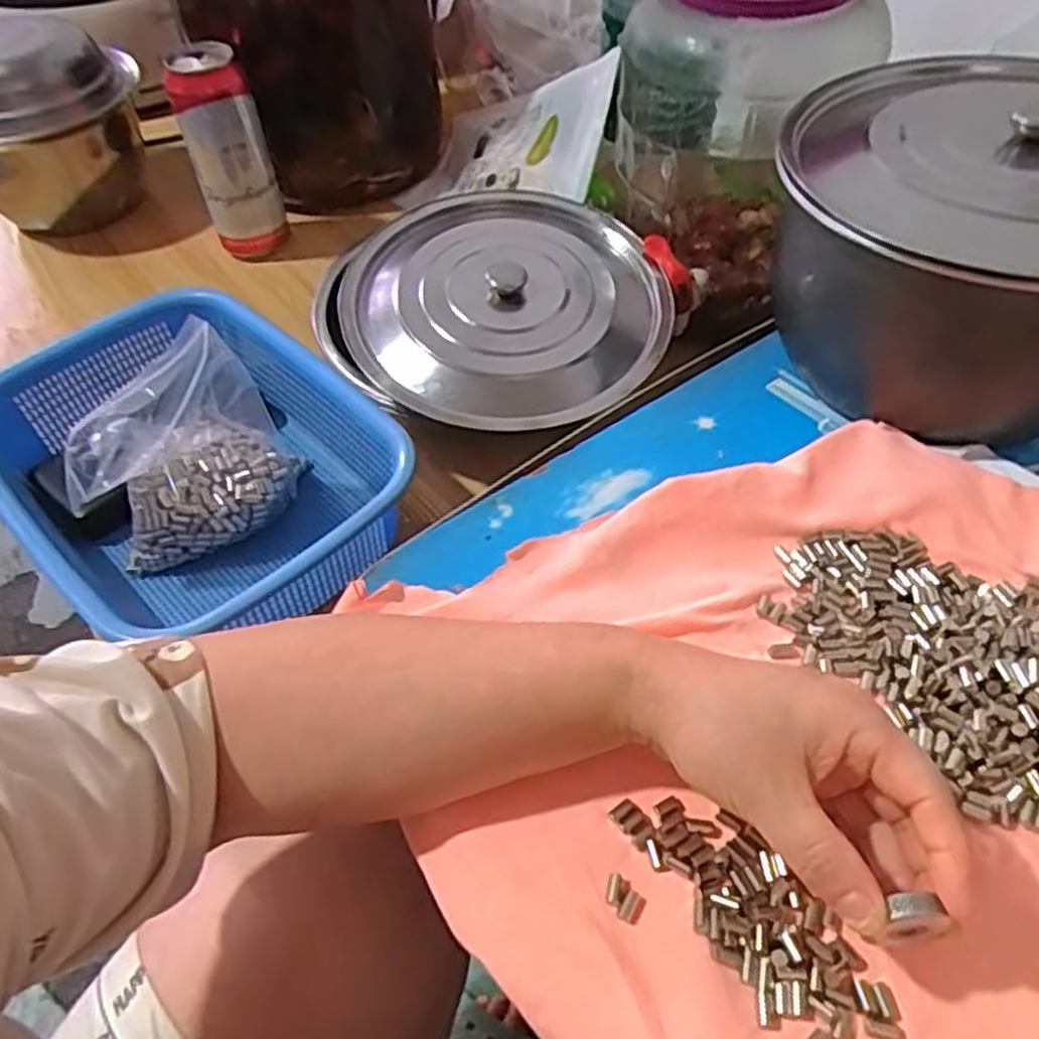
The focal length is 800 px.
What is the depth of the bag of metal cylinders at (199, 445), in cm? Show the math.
Endpoints: (74, 515), (241, 360)
Real span: about 13.8 cm
Apparent span = sqrt((241 - 74)^2 + (515 - 360)^2) = 228 px
Distance = focal length * real span / apparent span = 800 * 13.8 / 228 = 48.4 cm
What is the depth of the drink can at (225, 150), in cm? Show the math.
Endpoints: (190, 43), (266, 256)
Real span: about 19.6 cm
Apparent span = sqrt((266 - 190)^2 + (256 - 43)^2) = 226 px
Distance = focal length * real span / apparent span = 800 * 19.6 / 226 = 69.4 cm
